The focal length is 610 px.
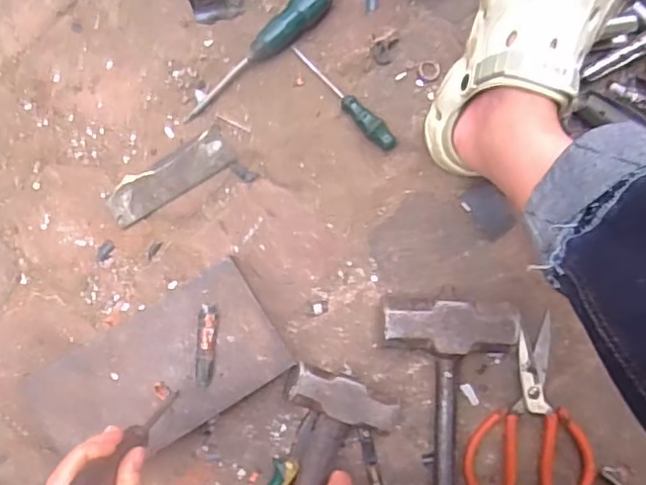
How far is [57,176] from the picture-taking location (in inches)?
23.57

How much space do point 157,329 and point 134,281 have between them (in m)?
0.08

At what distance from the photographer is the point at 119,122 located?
1.968 ft

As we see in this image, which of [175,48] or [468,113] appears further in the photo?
[175,48]

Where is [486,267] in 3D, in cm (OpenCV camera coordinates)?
(16.3, 2.5, 61.4)

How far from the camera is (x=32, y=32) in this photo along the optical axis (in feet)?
1.96

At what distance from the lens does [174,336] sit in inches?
21.62

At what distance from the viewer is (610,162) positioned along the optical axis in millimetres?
383

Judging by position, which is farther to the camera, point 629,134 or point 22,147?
point 22,147

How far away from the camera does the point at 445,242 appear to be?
0.61 m

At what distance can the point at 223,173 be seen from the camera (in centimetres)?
60.6

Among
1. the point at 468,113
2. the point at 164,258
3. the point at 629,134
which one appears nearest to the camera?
the point at 629,134

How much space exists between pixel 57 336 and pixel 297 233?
0.26 m

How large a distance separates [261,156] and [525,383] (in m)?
0.34

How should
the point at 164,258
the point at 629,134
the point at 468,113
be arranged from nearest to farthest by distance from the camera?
the point at 629,134 → the point at 468,113 → the point at 164,258

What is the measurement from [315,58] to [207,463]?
1.371 ft

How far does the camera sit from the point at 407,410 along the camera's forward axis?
2.011 feet

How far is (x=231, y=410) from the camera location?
610 millimetres

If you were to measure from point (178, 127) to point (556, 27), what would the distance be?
0.35m

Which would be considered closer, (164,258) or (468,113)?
(468,113)

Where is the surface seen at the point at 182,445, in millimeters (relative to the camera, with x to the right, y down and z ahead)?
(-141, 204, 610)

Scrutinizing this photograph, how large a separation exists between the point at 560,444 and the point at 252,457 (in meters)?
0.31

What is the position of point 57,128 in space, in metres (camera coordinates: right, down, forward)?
(-0.262, -0.113, 0.598)
